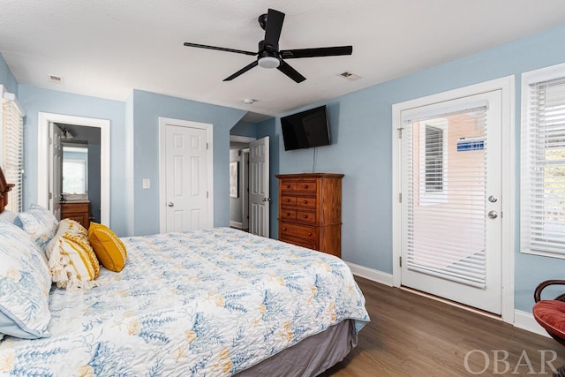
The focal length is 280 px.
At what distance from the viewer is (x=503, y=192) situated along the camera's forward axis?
2.51 metres

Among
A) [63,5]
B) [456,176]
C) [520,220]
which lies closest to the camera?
[63,5]

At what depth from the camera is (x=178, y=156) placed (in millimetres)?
4066

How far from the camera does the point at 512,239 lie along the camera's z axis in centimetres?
245

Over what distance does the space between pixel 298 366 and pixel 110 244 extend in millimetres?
1382

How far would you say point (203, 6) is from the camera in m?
1.98

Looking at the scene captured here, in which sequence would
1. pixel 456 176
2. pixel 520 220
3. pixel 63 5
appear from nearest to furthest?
pixel 63 5 < pixel 520 220 < pixel 456 176

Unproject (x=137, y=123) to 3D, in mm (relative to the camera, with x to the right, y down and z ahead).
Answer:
(-1939, -872, 3725)

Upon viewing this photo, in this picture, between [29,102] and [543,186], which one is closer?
[543,186]

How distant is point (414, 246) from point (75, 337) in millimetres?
3144

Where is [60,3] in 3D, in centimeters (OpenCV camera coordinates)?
(-156, -130, 196)

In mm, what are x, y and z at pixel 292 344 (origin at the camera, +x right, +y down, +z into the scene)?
(58, 887, 1583)

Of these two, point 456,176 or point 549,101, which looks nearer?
point 549,101

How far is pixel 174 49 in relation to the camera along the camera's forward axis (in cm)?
260

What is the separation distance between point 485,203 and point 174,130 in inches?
152

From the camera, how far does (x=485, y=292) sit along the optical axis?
2.63 metres

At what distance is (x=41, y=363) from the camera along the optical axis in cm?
96

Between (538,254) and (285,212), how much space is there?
9.18 feet

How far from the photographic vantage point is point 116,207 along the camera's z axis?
415 cm

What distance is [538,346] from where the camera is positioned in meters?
2.10

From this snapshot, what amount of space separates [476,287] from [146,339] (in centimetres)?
290

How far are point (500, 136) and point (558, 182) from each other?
565 millimetres

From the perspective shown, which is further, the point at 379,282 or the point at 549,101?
the point at 379,282
